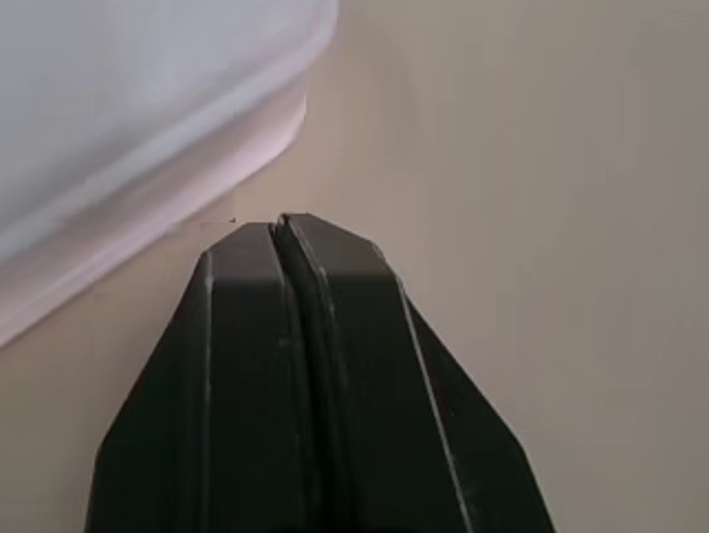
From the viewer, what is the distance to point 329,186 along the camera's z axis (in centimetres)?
11.6

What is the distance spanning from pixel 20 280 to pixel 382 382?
0.135 ft

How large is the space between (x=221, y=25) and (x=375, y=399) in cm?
4.7

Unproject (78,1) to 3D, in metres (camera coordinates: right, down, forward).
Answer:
(-0.029, -0.028, 0.088)

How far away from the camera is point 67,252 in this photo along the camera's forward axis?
0.289ft

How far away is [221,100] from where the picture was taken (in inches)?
3.52

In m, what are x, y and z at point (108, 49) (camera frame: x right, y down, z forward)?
(-0.025, -0.022, 0.086)

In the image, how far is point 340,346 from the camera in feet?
0.218

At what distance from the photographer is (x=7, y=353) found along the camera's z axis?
96 millimetres

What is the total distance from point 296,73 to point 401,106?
0.094 feet

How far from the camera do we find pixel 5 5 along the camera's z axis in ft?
0.281

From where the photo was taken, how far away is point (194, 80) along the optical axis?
0.088 metres

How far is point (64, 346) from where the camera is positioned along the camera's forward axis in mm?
98

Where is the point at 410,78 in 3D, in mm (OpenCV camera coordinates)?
(8, -26, 122)

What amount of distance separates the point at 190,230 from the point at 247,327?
40 millimetres

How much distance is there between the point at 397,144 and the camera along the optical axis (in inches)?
4.68
